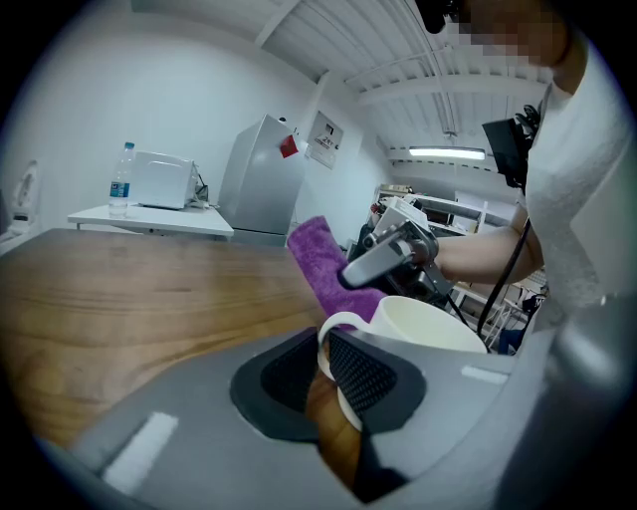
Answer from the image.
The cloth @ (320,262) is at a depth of 14.9 cm.
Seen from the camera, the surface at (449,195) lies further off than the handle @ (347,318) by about 271.3 cm.
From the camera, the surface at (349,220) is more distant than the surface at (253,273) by 227.9 cm.
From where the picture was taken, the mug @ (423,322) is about 12.8 cm away.
